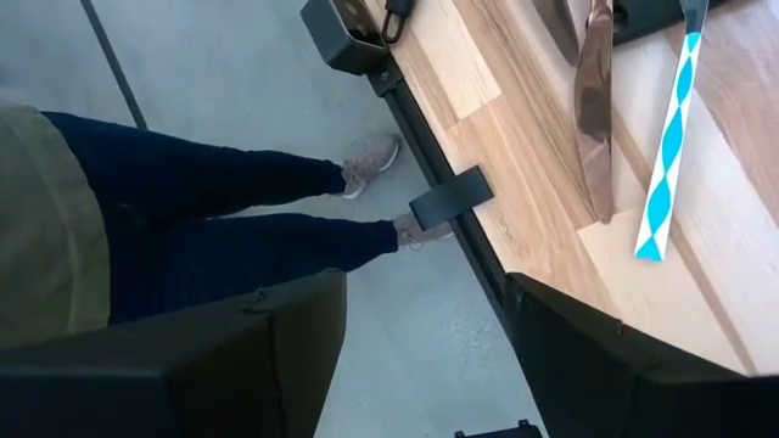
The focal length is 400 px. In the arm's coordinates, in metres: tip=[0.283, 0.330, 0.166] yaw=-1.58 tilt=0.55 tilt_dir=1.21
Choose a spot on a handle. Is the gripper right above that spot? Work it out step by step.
Handle: pixel (655, 218)
Going straight down, the gripper lands at: (543, 206)
Gap right in the picture ≈ 0.062 m
Gap up in the picture ≈ 0.000 m
Picture right, in the arm's axes = (cos(yaw), sin(yaw)) = (cos(-1.58), sin(-1.58)) = (-0.009, -1.000)
Picture up, in the arm's axes = (-sin(yaw), cos(yaw)) = (1.000, -0.009)
Move = gap right * picture right + gap up * picture up = 0.062 * (-0.009, -1.000) + 0.000 * (1.000, -0.009) = (-0.001, -0.062) m
New position = tip + move = (0.283, 0.330) + (-0.001, -0.062) = (0.282, 0.268) m
Distance to move = sqrt((-0.001)^2 + (-0.062)^2) = 0.062 m
Lined up (within 0.02 m)? 0.062 >= 0.02, so no
